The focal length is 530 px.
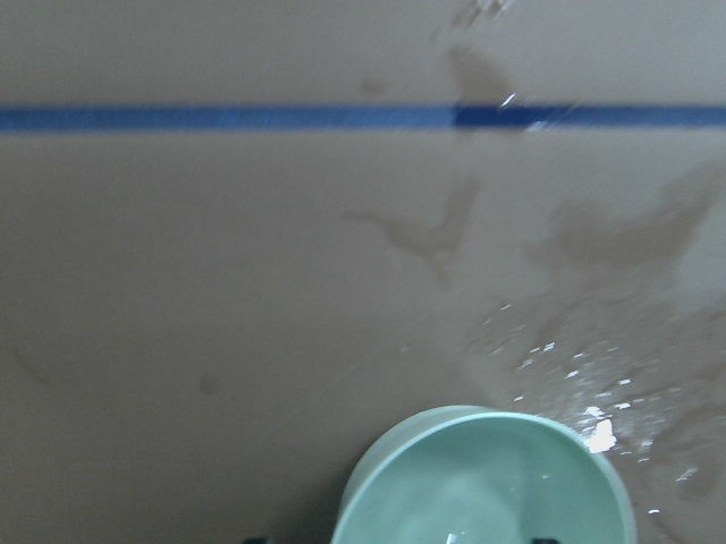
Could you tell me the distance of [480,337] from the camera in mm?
232

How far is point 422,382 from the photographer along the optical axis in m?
0.228

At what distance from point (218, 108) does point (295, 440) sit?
13.8 cm

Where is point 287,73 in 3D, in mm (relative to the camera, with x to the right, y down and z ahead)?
(-30, -80, 209)

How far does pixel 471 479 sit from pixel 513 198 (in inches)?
4.83

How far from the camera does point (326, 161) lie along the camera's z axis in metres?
0.215

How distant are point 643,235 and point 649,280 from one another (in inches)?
0.84

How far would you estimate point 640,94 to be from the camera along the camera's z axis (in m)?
0.236

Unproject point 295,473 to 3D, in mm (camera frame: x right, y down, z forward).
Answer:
(-29, 83, 221)

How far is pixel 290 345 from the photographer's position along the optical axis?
0.714 ft

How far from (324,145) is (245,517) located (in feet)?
0.515

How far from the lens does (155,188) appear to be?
20.4 centimetres

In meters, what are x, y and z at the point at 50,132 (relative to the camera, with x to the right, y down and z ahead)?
(-0.117, -0.054, 0.197)

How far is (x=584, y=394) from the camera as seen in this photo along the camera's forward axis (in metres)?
0.242

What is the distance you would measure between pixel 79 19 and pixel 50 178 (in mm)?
60

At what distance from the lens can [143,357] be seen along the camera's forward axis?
208 millimetres

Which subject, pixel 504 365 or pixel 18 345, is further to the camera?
pixel 504 365

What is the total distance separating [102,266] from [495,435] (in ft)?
0.566

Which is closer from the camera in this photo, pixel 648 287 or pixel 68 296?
pixel 68 296

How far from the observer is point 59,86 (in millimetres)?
196
